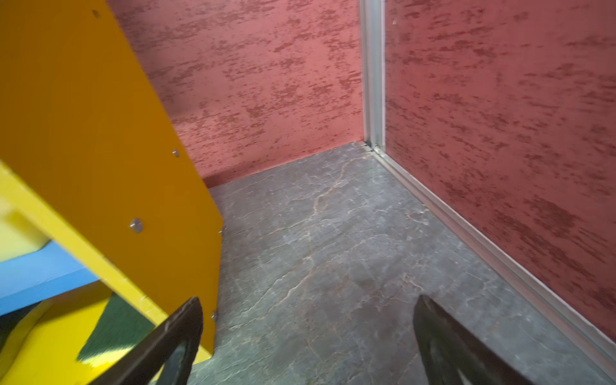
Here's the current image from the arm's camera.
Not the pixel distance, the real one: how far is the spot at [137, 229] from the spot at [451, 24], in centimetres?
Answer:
~38.4cm
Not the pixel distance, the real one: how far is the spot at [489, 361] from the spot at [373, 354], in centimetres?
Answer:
~15.3cm
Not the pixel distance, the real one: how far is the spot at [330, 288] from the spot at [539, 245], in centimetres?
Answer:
~23.0cm
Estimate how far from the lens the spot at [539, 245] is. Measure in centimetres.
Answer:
23.4cm or so.
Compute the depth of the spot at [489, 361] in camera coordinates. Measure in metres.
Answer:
I'd say 0.061m.
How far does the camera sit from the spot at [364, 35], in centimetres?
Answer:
It's about 40.8cm away.
